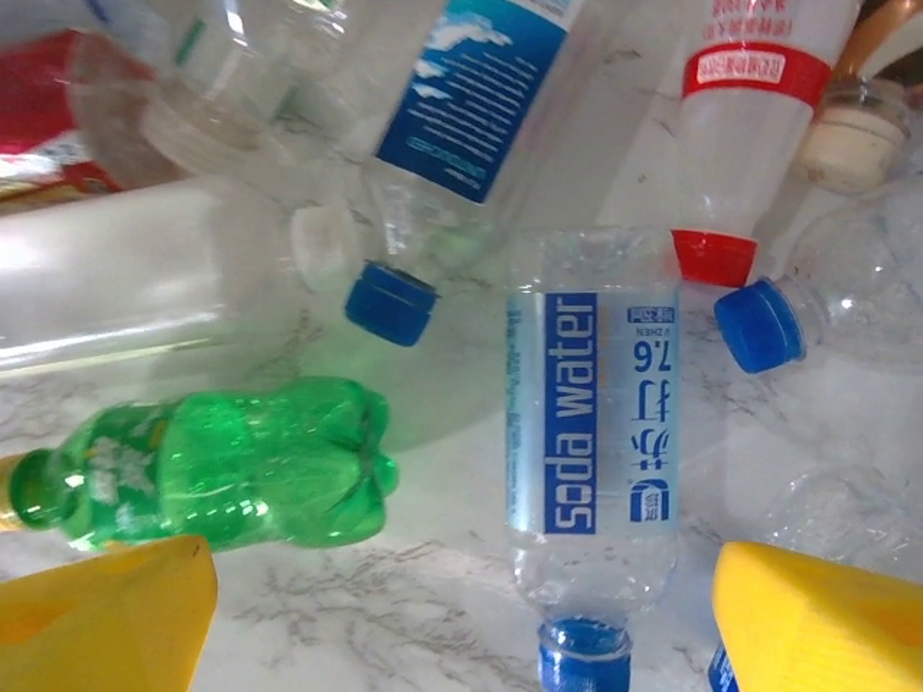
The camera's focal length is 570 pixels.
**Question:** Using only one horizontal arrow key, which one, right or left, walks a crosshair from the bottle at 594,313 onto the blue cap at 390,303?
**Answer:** Left.

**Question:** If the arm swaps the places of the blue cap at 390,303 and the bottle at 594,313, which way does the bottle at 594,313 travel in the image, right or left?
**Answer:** Left.

